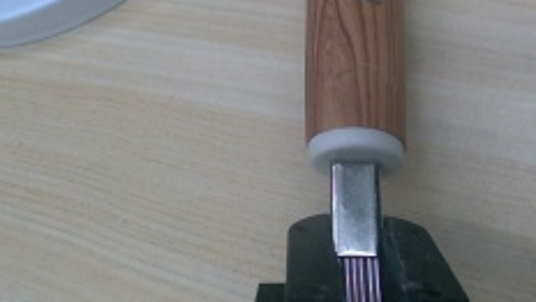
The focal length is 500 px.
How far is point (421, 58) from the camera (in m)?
0.133
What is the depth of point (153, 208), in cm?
14.8
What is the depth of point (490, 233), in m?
0.118
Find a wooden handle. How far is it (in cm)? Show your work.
Pixel: (354, 70)
Opposite edges: (308, 47), (400, 47)
Size in the image = 400 - 308 = 92 px
Real size ≈ 1.8 cm
Depth = focal length * real size / size in the image = 500 * 1.8 / 92 = 9.8 cm
